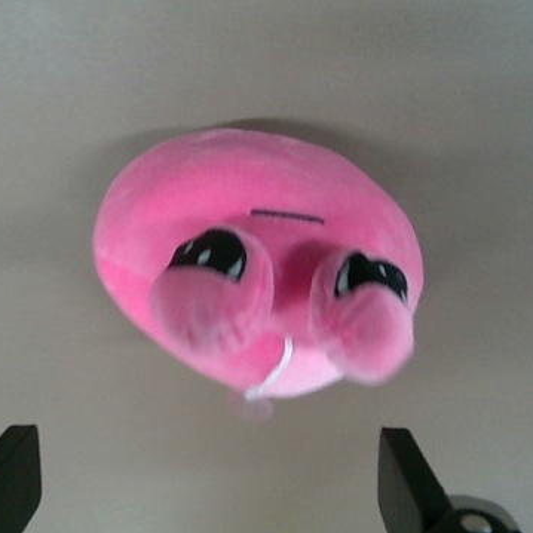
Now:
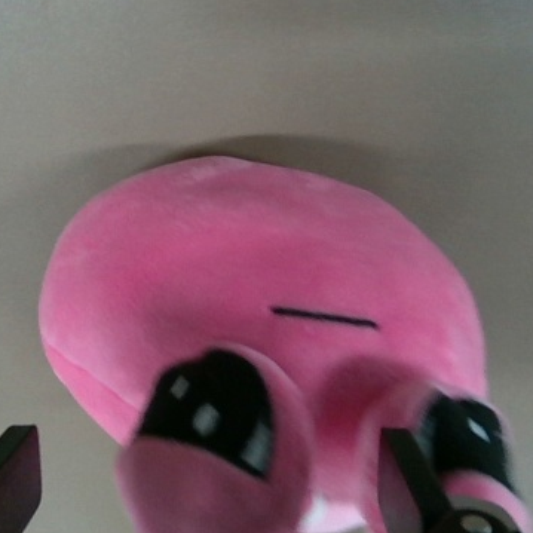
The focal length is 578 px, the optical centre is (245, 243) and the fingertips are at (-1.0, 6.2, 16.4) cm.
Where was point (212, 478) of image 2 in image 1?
[206, 281]
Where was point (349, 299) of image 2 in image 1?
[305, 204]
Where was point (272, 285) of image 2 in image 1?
[252, 196]
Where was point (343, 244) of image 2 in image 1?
[302, 172]
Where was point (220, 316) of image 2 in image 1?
[217, 216]
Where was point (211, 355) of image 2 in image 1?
[209, 231]
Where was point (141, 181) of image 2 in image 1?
[165, 144]
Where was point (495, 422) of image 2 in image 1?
[400, 272]
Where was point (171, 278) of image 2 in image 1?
[185, 196]
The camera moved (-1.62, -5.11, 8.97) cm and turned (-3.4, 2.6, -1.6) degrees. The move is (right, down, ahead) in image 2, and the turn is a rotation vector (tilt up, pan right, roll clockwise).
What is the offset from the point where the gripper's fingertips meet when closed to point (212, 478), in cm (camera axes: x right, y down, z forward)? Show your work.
In image 1: (206, 281)
Lens distortion: small
With the camera's turn undone = (206, 281) rotated by (3.4, -2.6, 1.6) degrees = (179, 245)
Shift in y = 245 - 478 = -233 px
Pixels from centre = 245 - 243 = 2 px
Depth = (focal length × move down - pixels from centre × move ahead) / shift = (578 × (-5.11) - 2 × 8.97) / (-233) = (-2953.58 - 17.94) / (-233) = -2971.52 / (-233) = 12.8 cm
Right of the camera = (x - centre x) × depth / focal length = (212 - 245) × 12.8 / 578 = -0.7 cm
Down from the camera = (y - centre y) × depth / focal length = (478 - 243) × 12.8 / 578 = 5.2 cm
From the fingertips = (right, down, depth) - fingertips = (-0.7, 5.2, 12.8) - (-1.0, 6.2, 16.4) = (0.3, -1.0, -3.6) cm
Between the fingers? maybe
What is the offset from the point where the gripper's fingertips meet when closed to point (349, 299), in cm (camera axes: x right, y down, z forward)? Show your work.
In image 1: (305, 204)
Lens distortion: small
With the camera's turn undone = (305, 204) rotated by (3.4, -2.6, 1.6) degrees = (280, 171)
Shift in y = 171 - 299 = -128 px
Pixels from centre = 171 - 243 = -72 px
Depth = (focal length × move down - pixels from centre × move ahead) / shift = (578 × (-5.11) - (-72) × 8.97) / (-128) = (-2953.58 - (-645.84)) / (-128) = -2307.74 / (-128) = 18.0 cm
Right of the camera = (x - centre x) × depth / focal length = (349 - 245) × 18.0 / 578 = 3.2 cm
Down from the camera = (y - centre y) × depth / focal length = (299 - 243) × 18.0 / 578 = 1.7 cm
From the fingertips = (right, down, depth) - fingertips = (3.2, 1.7, 18.0) - (-1.0, 6.2, 16.4) = (4.2, -4.5, 1.6) cm
Between the fingers? no
